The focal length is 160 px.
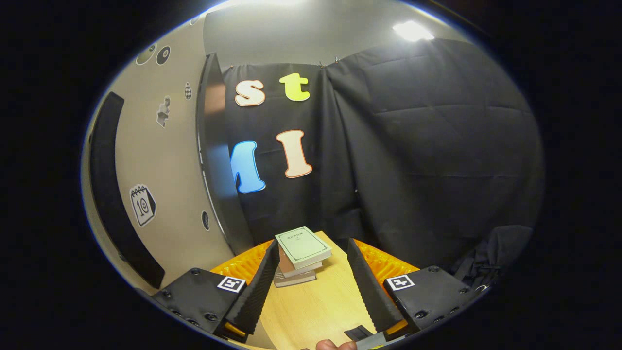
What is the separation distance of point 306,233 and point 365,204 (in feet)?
1.348

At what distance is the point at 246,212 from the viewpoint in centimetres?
76.6

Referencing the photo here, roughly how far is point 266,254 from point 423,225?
2.780 feet

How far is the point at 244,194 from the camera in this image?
30.03 inches

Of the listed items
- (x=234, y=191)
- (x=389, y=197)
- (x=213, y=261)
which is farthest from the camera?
(x=389, y=197)

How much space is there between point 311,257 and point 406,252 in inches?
23.72

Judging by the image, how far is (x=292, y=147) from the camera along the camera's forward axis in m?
0.886

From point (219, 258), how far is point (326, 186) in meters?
0.769

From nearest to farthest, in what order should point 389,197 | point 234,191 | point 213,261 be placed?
point 213,261 < point 234,191 < point 389,197

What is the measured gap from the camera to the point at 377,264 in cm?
9.0

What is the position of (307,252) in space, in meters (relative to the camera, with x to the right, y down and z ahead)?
(-0.017, 0.327, 0.552)

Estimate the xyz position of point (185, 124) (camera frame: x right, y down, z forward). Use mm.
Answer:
(-244, -118, 207)

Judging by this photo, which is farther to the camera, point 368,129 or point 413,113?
point 368,129

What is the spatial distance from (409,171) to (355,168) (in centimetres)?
32.2

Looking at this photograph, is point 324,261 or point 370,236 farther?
point 370,236

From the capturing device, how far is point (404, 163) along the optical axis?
695mm

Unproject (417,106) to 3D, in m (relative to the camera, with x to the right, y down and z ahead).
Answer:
(0.530, -0.413, 0.567)

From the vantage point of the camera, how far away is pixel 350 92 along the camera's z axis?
82.6 cm

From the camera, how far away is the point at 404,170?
27.48 inches

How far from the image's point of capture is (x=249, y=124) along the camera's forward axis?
2.513ft

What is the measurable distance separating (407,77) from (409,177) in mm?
632

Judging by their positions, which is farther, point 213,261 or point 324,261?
point 324,261

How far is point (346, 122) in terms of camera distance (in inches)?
34.87
